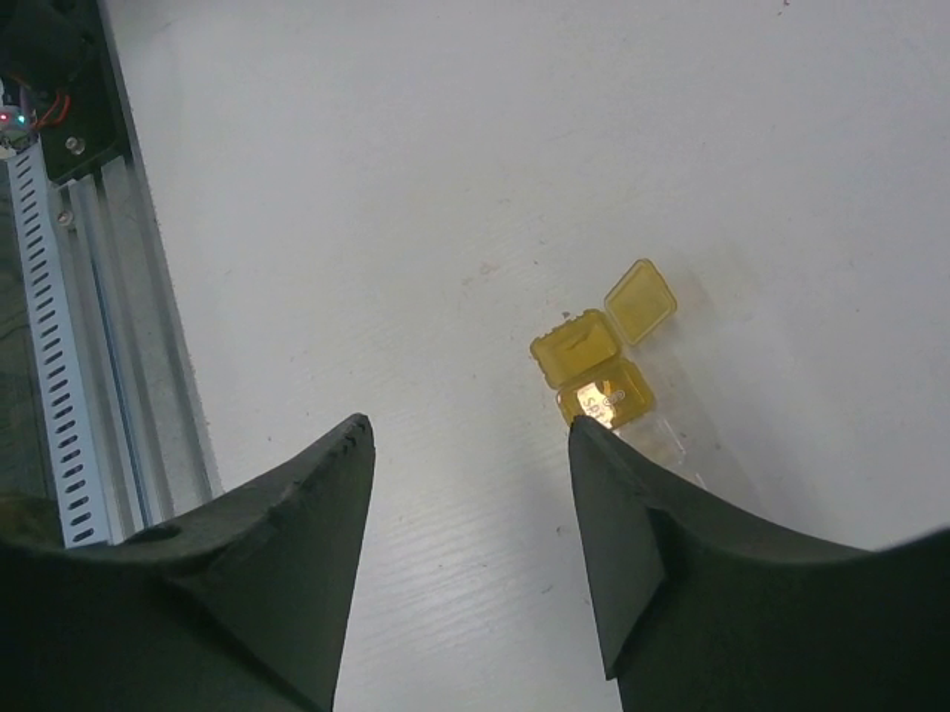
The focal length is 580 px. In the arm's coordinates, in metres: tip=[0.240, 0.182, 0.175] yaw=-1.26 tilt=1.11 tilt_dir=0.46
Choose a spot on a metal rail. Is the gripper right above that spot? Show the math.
Metal rail: pixel (89, 297)
Where the gripper would land: (558, 455)
Offset right in the picture ~ -0.333 m
Offset up in the picture ~ 0.113 m
Picture right, in the arm's axes = (cos(yaw), sin(yaw)) = (cos(-1.26), sin(-1.26)) = (0.306, -0.952)
Picture up, in the arm's axes = (-sin(yaw), cos(yaw)) = (0.952, 0.306)
Move = offset right * picture right + offset up * picture up = -0.333 * (0.306, -0.952) + 0.113 * (0.952, 0.306) = (0.006, 0.352) m
New position = tip + move = (0.240, 0.182) + (0.006, 0.352) = (0.246, 0.534) m
Distance to move = sqrt(0.006**2 + 0.352**2) = 0.352 m
Lined up (within 0.02 m)? 0.352 >= 0.02, so no
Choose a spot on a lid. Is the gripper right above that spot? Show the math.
Lid: pixel (641, 298)
Where the gripper would land: (558, 455)
Offset right in the picture ~ 0.045 m
Offset up in the picture ~ 0.068 m
Picture right, in the arm's axes = (cos(yaw), sin(yaw)) = (cos(-1.26), sin(-1.26)) = (0.306, -0.952)
Picture up, in the arm's axes = (-sin(yaw), cos(yaw)) = (0.952, 0.306)
Move = offset right * picture right + offset up * picture up = 0.045 * (0.306, -0.952) + 0.068 * (0.952, 0.306) = (0.079, -0.022) m
New position = tip + move = (0.240, 0.182) + (0.079, -0.022) = (0.319, 0.160) m
Distance to move = sqrt(0.079**2 + (-0.022)**2) = 0.082 m
Lined up (within 0.02 m)? 0.082 >= 0.02, so no
